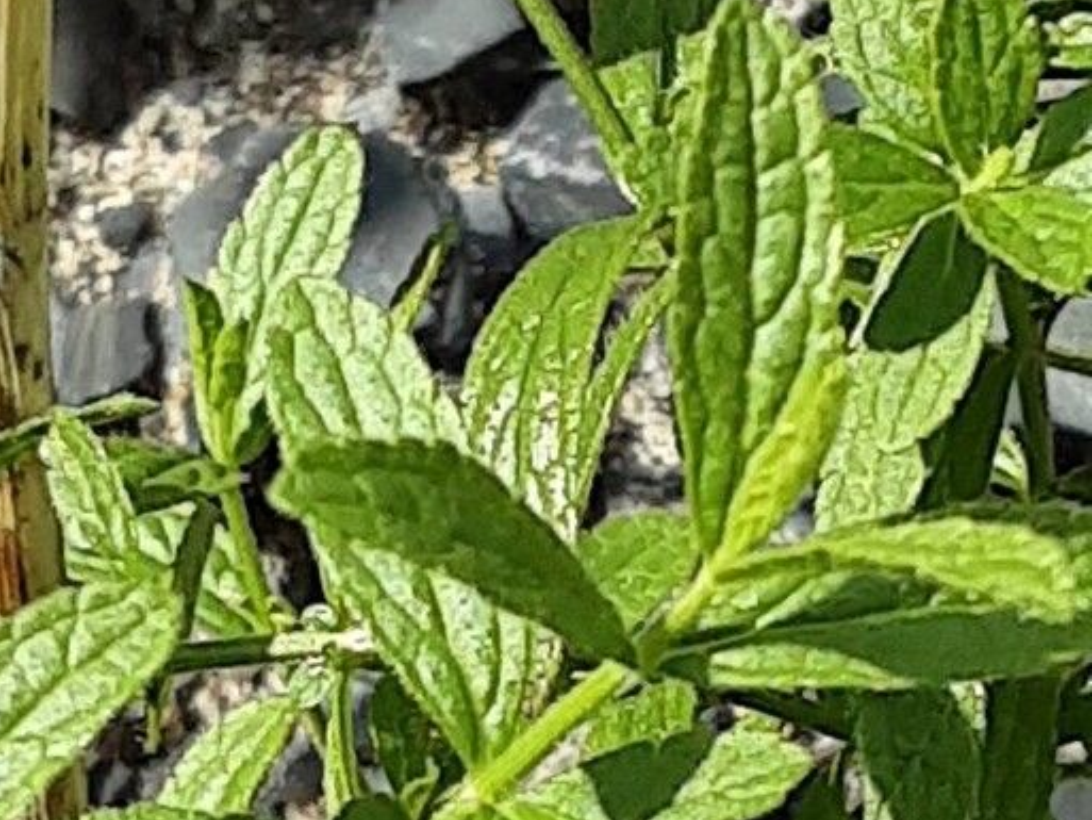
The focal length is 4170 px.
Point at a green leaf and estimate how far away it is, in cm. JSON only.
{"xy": [754, 280], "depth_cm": 21.8}
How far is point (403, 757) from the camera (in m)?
0.288
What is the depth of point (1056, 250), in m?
0.257
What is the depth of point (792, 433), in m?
0.209
